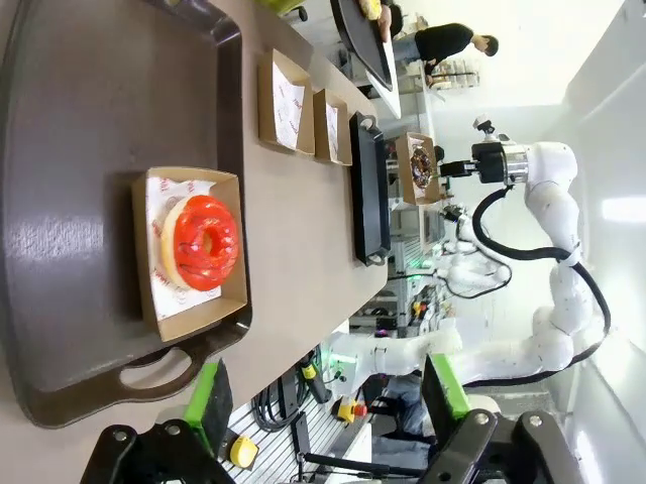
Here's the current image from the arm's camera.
(1) In this picture, how far from the camera is the surface at x=282, y=432?
1) 797 millimeters
2) 1305 millimeters
Solution: 1)
(2) How far is the surface at x=537, y=124 from the brown tray near x=92, y=101?
1) 16492 millimeters
2) 8791 millimeters
3) 4686 millimeters
4) 2498 millimeters
Solution: 3)
(3) Tell me by how much the surface at x=587, y=457 is farther from the camera than the brown tray near x=92, y=101.
1) 2235 millimeters
2) 3826 millimeters
Solution: 1)
(4) the surface at x=581, y=96 or the surface at x=537, y=124 nearer to camera
1) the surface at x=537, y=124
2) the surface at x=581, y=96
Solution: 2)
